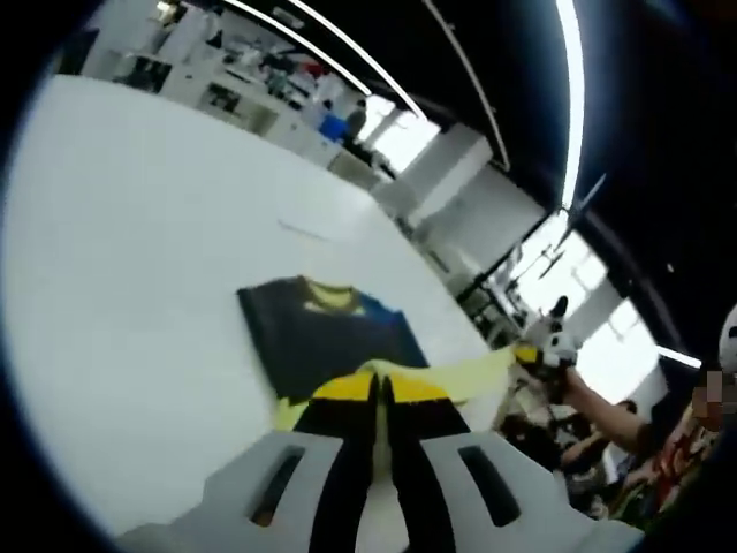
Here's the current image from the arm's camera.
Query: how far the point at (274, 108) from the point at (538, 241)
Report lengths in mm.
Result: 4759 millimeters
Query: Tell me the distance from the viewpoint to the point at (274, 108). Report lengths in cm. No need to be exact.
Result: 185 centimeters
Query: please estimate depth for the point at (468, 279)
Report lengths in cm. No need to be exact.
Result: 227 centimeters
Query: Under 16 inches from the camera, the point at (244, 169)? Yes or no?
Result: No
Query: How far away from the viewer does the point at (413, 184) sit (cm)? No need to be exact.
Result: 442 centimeters
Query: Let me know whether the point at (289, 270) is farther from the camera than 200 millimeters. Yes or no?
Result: Yes
